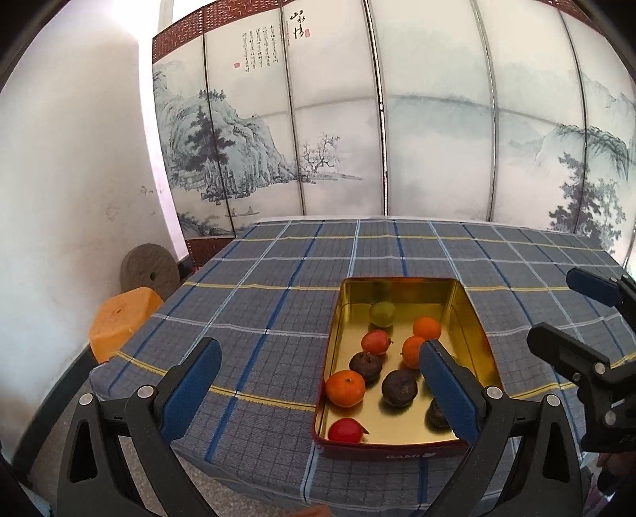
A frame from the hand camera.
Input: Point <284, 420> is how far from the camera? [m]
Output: around 0.216 m
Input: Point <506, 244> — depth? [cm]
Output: around 49.0 cm
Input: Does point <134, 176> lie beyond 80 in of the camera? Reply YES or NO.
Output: NO
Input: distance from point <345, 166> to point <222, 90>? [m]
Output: around 0.854 m
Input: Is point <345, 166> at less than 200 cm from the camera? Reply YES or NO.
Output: YES
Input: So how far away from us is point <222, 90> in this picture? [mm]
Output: around 1020 mm
